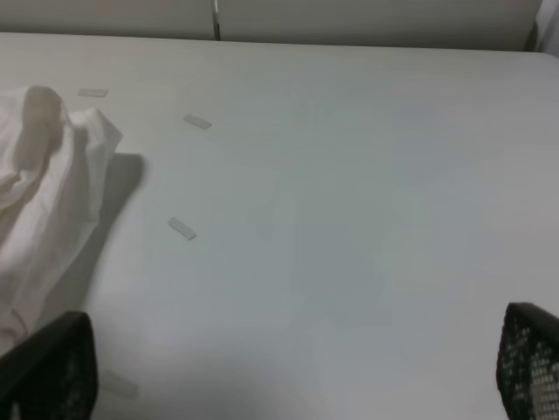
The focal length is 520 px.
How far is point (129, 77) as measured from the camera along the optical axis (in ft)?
2.05

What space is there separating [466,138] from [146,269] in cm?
35.2

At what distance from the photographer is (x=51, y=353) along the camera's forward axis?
0.10m

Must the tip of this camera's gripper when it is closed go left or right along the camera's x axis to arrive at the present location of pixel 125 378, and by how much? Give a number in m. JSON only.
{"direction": "left", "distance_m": 0.108}

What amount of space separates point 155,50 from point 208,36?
8.2 cm

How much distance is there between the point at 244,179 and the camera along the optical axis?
0.50 m

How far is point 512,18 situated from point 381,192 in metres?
0.35

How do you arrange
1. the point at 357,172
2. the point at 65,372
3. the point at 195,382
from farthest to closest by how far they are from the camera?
the point at 357,172 → the point at 195,382 → the point at 65,372

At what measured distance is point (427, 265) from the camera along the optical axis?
44.3cm

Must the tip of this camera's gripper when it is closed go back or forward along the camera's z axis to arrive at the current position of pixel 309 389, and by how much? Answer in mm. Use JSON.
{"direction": "forward", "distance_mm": 243}

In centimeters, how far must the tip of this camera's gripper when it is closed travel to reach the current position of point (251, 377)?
26.3

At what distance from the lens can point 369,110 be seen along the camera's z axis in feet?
1.92

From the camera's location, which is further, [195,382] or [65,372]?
[195,382]

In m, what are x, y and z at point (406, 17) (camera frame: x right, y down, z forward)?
(0.166, -0.251, 0.681)

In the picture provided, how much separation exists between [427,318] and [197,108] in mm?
333

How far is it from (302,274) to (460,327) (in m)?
0.13

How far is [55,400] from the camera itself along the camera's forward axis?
0.10 metres

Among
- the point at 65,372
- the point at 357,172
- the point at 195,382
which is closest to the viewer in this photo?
the point at 65,372

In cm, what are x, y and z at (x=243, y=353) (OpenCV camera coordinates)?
(-2.5, 10.1, 37.9)

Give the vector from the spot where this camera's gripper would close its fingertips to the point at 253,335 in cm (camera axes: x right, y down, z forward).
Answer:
(-2.2, 6.0, 27.0)

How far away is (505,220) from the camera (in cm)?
47.9

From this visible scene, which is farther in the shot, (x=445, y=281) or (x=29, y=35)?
(x=29, y=35)

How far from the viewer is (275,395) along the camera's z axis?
360mm

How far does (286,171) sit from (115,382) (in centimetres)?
25.1

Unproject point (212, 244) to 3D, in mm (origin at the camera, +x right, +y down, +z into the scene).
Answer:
(-54, 26, 438)

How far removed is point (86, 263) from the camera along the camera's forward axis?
1.399 ft
